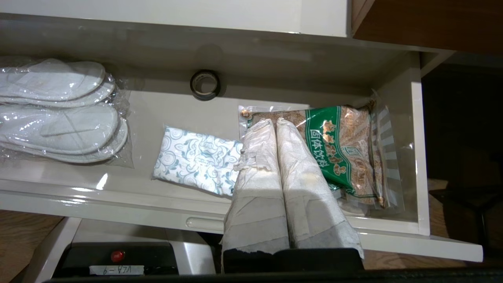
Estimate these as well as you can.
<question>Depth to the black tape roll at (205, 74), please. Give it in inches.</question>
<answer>Estimated at 20.9 inches.</answer>
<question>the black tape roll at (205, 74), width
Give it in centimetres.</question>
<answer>6.2 centimetres</answer>
